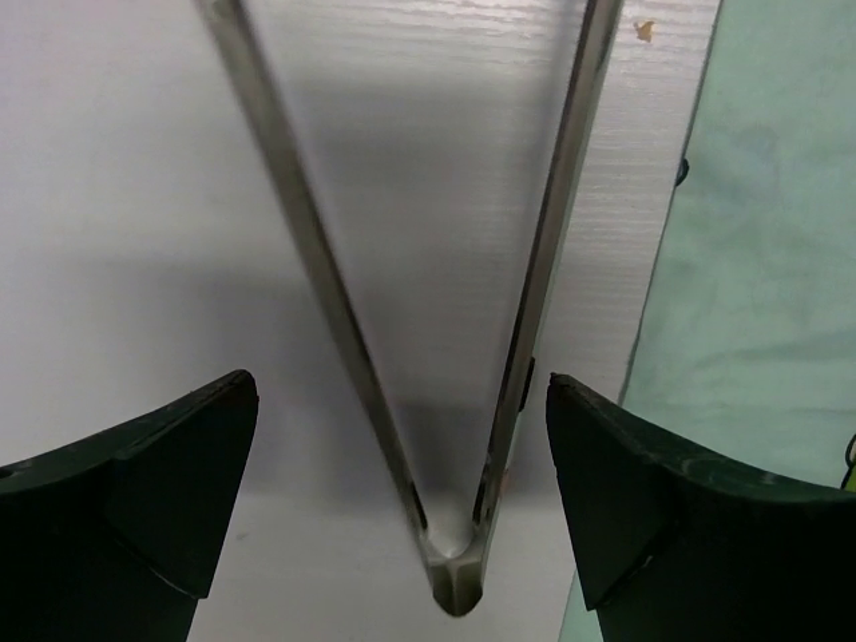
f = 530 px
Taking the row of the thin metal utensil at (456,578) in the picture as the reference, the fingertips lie above it.
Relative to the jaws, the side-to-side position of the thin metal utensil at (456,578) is 21 mm right.
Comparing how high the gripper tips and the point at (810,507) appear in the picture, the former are higher.
